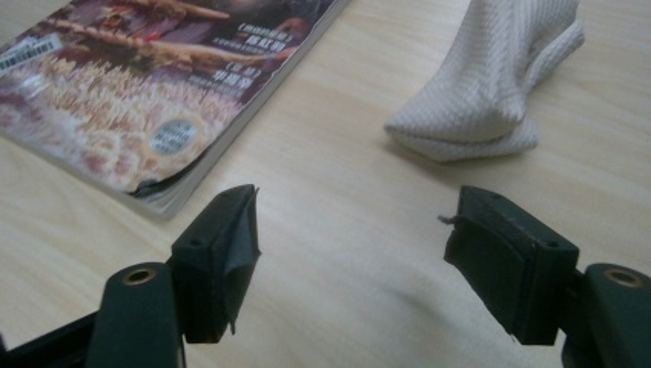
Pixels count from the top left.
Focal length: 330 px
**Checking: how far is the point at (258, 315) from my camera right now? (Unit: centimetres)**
It's about 12.8cm away.

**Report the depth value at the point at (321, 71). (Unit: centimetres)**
Depth: 19.4cm.

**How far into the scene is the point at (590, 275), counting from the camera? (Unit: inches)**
I'd say 2.3in.

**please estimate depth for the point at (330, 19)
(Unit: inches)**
I'd estimate 8.5in.

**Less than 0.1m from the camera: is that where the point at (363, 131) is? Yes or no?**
no

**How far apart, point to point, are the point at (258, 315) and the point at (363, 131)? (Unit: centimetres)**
My estimate is 9.9cm.

